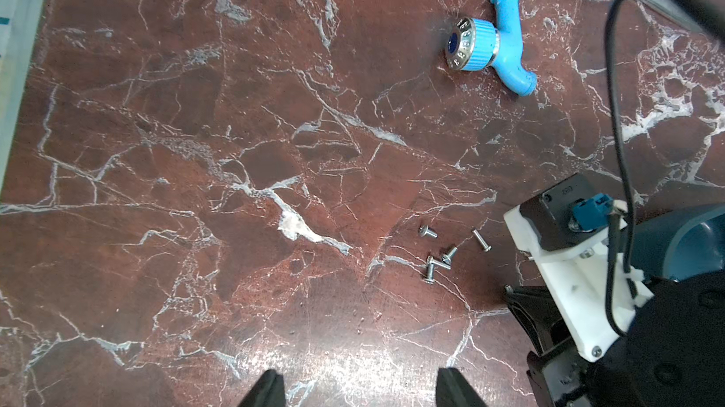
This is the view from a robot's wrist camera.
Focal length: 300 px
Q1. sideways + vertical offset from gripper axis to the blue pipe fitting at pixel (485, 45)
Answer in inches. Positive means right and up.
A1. [+4.1, +3.7]

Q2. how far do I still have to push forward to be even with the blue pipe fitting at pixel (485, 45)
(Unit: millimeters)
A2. 217

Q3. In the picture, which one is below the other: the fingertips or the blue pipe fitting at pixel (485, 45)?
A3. the fingertips

